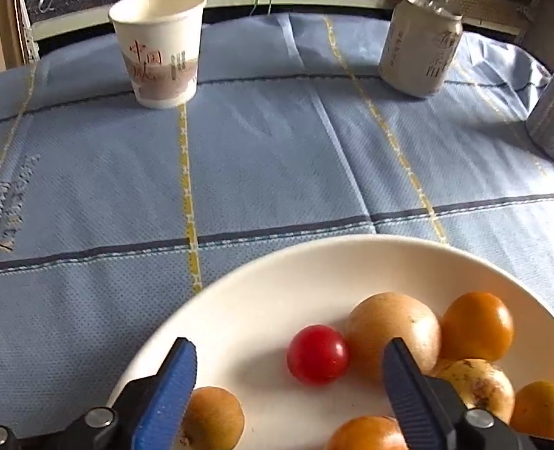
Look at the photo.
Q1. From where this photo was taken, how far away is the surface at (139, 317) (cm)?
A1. Approx. 18.0 cm.

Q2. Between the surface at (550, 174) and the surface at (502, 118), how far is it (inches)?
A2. Approx. 3.1 in.

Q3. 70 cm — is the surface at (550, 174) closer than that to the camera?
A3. Yes.

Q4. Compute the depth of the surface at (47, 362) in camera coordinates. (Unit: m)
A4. Approx. 0.159 m.

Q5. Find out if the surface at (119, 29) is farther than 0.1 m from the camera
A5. Yes.

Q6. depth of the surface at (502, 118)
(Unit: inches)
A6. Approx. 13.0 in.

